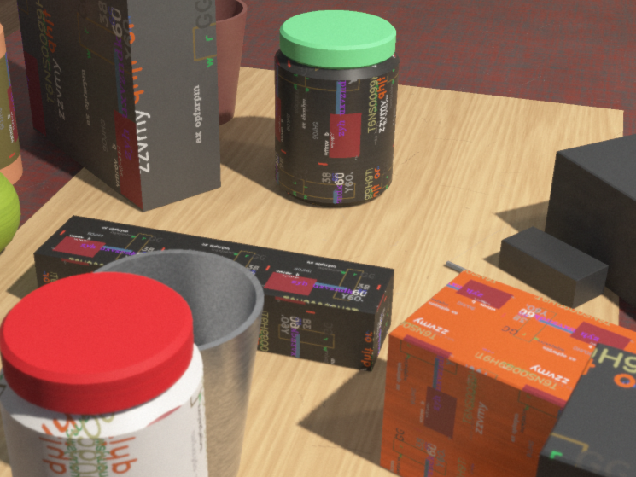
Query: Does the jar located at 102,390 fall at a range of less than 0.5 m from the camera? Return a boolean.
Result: true
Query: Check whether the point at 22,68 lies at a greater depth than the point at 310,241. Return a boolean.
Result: true
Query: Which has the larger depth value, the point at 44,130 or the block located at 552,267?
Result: the point at 44,130
